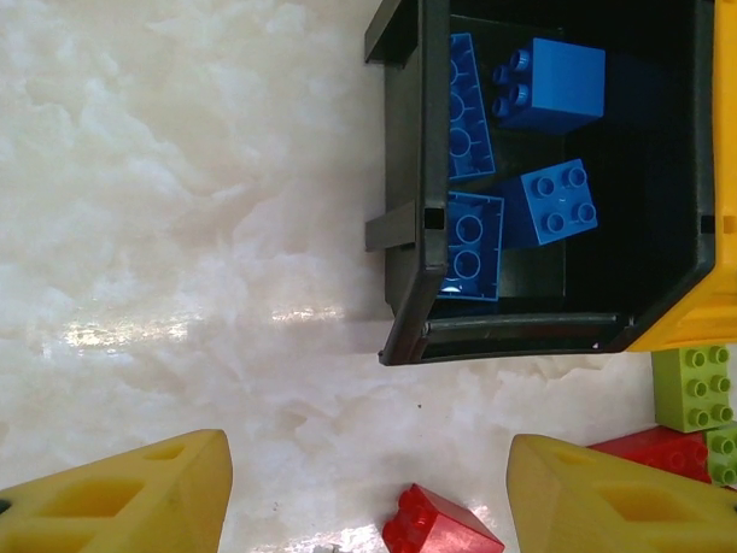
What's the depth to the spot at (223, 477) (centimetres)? Around 9 cm.
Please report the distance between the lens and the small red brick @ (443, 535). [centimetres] About 20 cm.
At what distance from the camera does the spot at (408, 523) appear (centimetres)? 22 cm, roughly.
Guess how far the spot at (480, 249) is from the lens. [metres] Looks like 0.22 m.
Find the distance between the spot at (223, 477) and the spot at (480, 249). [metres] Close to 0.16 m.
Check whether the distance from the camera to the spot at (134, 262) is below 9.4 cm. nope
